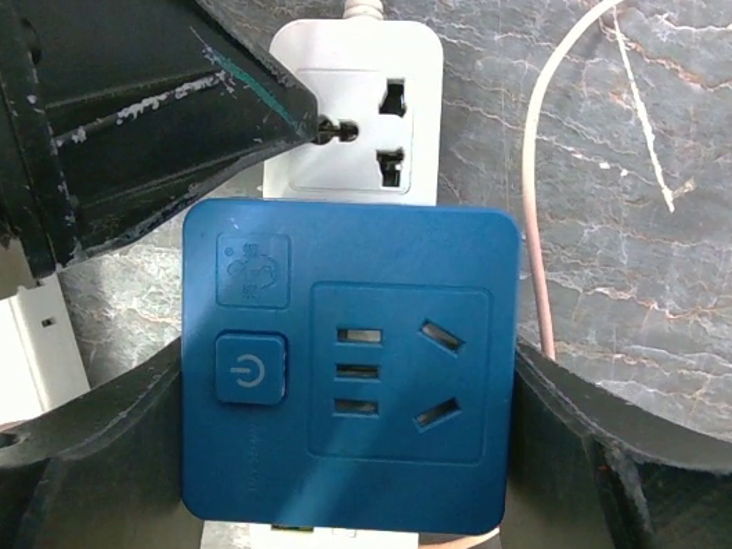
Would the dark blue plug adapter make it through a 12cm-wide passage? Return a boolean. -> true
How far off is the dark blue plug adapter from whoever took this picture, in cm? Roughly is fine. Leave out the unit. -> 11
